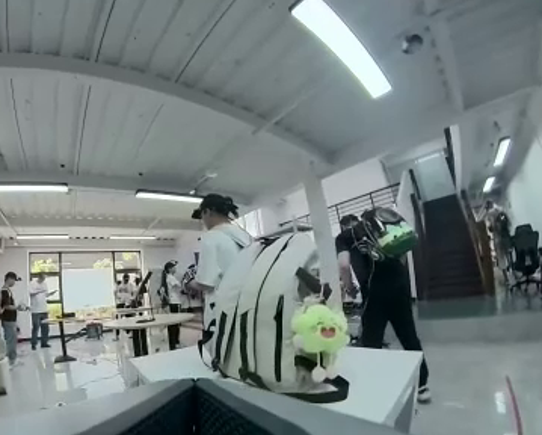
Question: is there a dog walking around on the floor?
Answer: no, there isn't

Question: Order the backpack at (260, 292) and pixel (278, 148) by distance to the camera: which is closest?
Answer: the backpack at (260, 292)

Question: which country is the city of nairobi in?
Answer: kenya

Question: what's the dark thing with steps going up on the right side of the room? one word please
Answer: stairs

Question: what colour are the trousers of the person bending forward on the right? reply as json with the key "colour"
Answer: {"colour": "black"}

